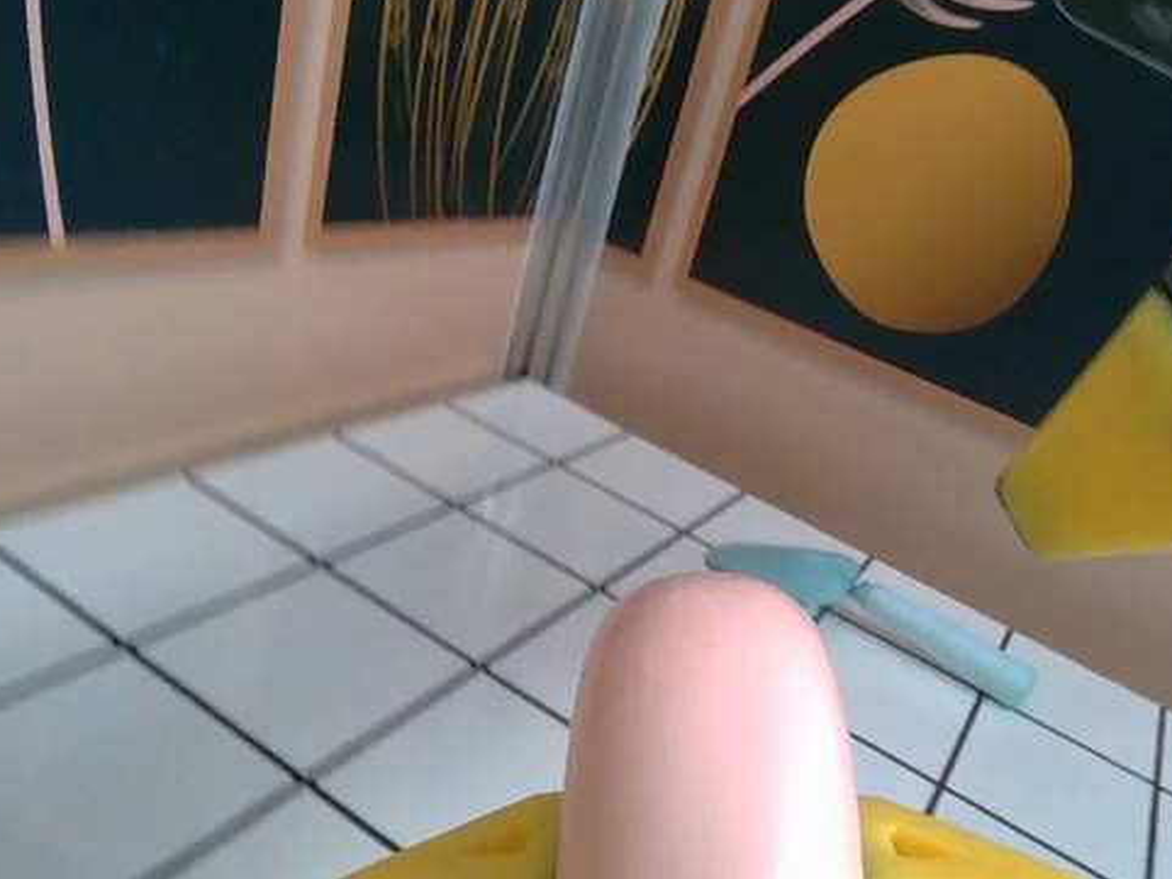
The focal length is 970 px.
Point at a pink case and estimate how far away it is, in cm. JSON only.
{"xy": [707, 760], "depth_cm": 5.9}
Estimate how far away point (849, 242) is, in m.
0.67
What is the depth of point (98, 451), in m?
0.48
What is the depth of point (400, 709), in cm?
39.6
